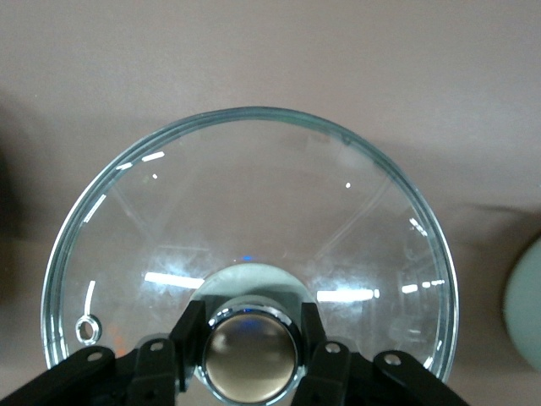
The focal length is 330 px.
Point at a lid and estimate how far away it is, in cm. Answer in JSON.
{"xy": [175, 232], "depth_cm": 23.0}
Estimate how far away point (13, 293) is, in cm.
46.1
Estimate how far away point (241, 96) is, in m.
0.394
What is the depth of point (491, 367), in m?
0.470
